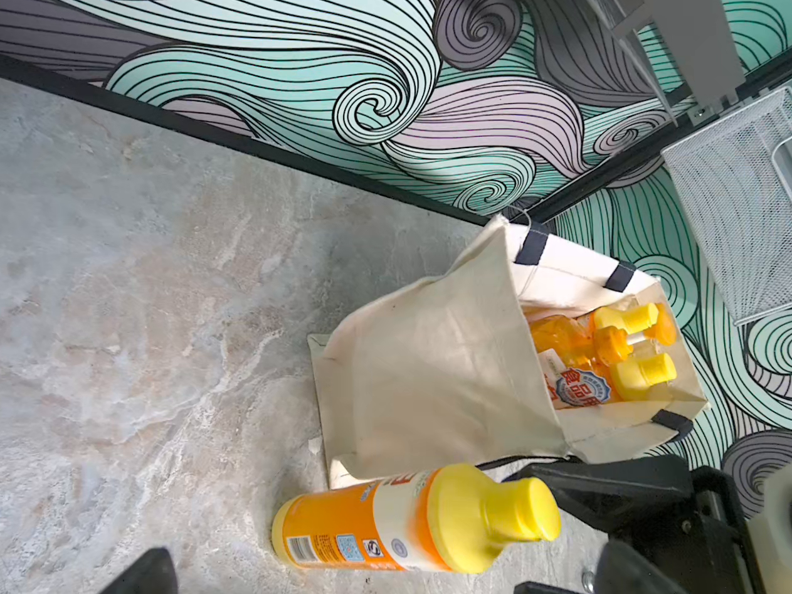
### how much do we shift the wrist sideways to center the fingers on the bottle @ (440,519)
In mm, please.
30 mm to the right

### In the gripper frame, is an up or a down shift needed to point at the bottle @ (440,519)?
down

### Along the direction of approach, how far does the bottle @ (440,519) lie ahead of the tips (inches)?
3.8 in

